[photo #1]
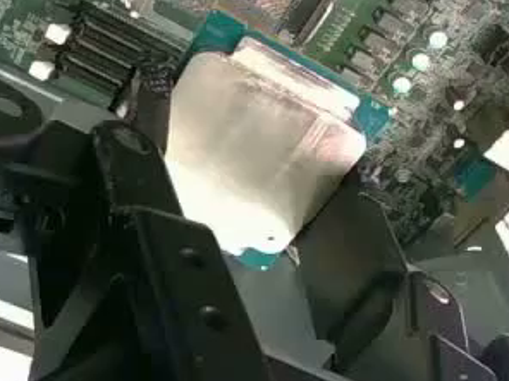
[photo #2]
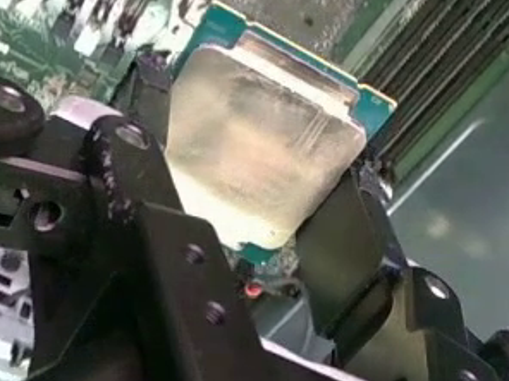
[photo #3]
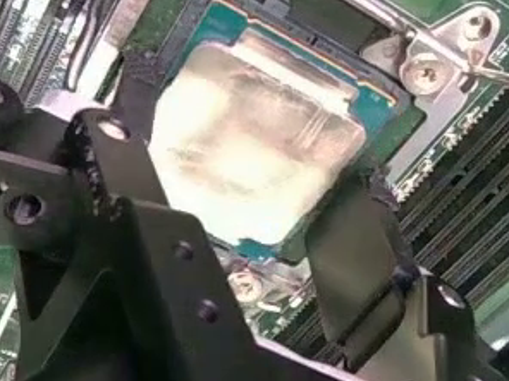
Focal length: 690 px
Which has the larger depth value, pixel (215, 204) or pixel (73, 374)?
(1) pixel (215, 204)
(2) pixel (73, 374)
1
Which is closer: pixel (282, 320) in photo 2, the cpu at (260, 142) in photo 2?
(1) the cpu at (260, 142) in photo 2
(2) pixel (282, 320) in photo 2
1
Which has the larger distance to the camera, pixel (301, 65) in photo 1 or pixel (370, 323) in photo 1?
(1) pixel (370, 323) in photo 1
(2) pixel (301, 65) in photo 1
2
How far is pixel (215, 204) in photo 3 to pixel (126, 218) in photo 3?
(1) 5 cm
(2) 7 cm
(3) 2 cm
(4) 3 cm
2
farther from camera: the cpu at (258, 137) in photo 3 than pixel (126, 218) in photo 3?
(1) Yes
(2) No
1
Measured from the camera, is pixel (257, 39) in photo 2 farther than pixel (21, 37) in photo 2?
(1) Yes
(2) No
2
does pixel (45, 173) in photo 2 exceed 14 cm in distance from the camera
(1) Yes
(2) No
2
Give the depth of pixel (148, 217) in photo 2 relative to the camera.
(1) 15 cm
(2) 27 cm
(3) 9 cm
3
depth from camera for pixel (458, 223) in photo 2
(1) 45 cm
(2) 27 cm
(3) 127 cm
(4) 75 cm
2
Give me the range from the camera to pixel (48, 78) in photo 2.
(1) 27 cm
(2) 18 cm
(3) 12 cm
1
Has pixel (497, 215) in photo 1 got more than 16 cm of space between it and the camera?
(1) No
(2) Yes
2
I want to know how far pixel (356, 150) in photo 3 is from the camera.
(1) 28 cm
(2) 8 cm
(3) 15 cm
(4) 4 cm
3
